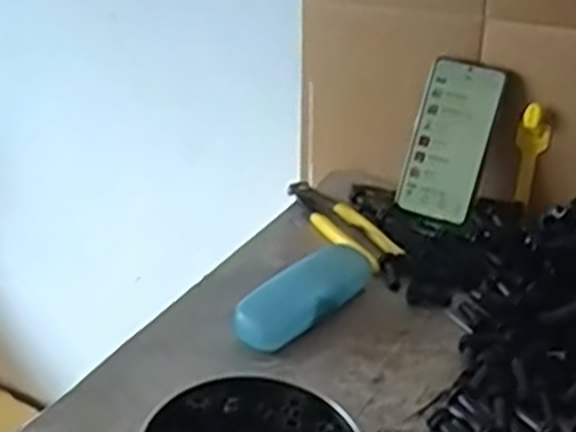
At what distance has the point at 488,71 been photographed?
0.785m

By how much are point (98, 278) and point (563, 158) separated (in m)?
1.556

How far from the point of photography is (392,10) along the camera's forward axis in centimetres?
83.9

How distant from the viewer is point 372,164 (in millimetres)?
930

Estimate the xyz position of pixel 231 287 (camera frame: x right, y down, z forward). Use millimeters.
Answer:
(-49, 62, 676)

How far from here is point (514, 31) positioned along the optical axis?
0.769m

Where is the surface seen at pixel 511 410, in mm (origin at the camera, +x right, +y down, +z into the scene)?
(159, 138, 560)

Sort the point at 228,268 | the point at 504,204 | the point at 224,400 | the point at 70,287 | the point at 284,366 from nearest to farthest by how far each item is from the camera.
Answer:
the point at 224,400, the point at 284,366, the point at 228,268, the point at 504,204, the point at 70,287

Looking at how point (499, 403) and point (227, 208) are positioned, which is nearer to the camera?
point (499, 403)

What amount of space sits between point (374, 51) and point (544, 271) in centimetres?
31.2

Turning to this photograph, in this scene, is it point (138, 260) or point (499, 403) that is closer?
point (499, 403)

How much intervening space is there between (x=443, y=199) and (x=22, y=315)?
4.961 feet

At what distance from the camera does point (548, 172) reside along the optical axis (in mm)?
811

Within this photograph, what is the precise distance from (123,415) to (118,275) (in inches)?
64.42

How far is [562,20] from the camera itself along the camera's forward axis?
2.432ft

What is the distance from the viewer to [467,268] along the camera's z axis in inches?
28.16

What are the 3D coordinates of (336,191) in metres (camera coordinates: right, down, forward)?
(0.053, -0.027, 0.852)

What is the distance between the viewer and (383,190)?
862 mm

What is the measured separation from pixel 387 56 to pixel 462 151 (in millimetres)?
146

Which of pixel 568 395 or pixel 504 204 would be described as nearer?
pixel 568 395

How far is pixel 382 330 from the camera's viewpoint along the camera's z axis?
644mm

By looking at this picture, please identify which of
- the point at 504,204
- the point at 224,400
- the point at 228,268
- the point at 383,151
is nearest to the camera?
the point at 224,400

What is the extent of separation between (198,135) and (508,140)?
4.930 ft
